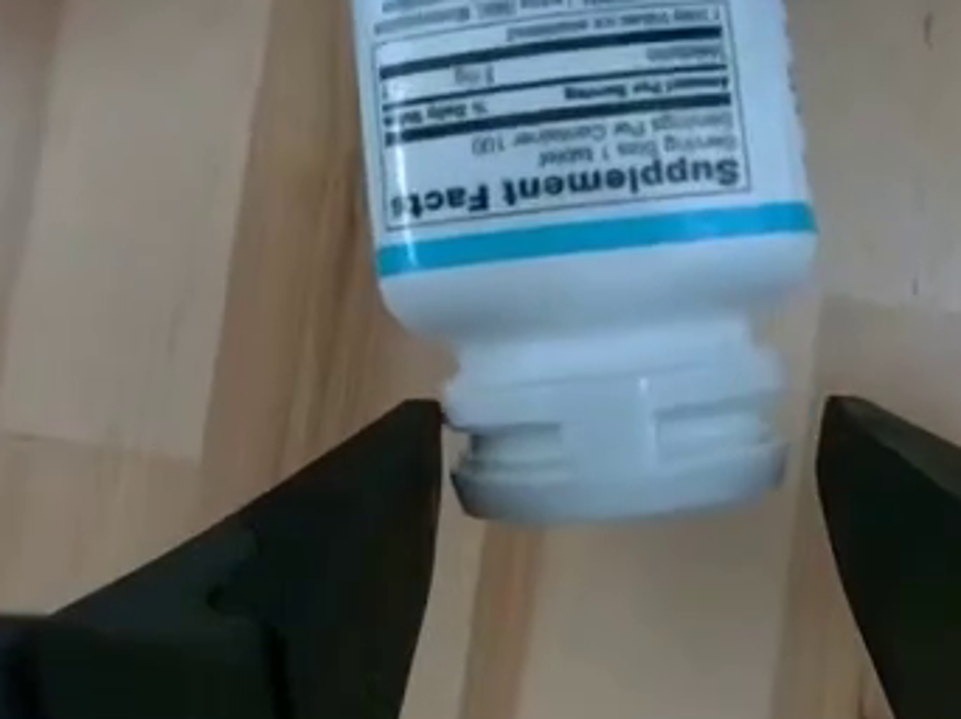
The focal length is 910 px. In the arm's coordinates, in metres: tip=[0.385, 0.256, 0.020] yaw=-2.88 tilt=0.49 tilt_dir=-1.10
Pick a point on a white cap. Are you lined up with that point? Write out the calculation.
White cap: pixel (605, 445)
Where the gripper would land: (637, 440)
Offset right in the picture ~ -0.003 m
Offset up in the picture ~ 0.001 m
Picture right, in the arm's axes = (cos(yaw), sin(yaw)) = (cos(-2.88), sin(-2.88)) = (-0.966, -0.259)
Picture up, in the arm's axes = (-sin(yaw), cos(yaw)) = (0.259, -0.966)
Move = offset right * picture right + offset up * picture up = -0.003 * (-0.966, -0.259) + 0.001 * (0.259, -0.966) = (0.003, 0.000) m
Goal = tip + move = (0.385, 0.256) + (0.003, 0.000) = (0.388, 0.256) m
Length of the move = sqrt(0.003**2 + 0.000**2) = 0.003 m
Lined up (within 0.02 m)? 0.003 < 0.02, so yes
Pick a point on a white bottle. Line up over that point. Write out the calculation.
White bottle: pixel (591, 217)
Where the gripper would land: (637, 440)
Offset right in the picture ~ -0.004 m
Offset up in the picture ~ 0.024 m
Picture right, in the arm's axes = (cos(yaw), sin(yaw)) = (cos(-2.88), sin(-2.88)) = (-0.966, -0.259)
Picture up, in the arm's axes = (-sin(yaw), cos(yaw)) = (0.259, -0.966)
Move = offset right * picture right + offset up * picture up = -0.004 * (-0.966, -0.259) + 0.024 * (0.259, -0.966) = (0.010, -0.022) m
Goal = tip + move = (0.385, 0.256) + (0.010, -0.022) = (0.395, 0.234) m
Length of the move = sqrt(0.010**2 + (-0.022)**2) = 0.024 m
Lined up before moving (within 0.02 m)? 0.024 >= 0.02, so no
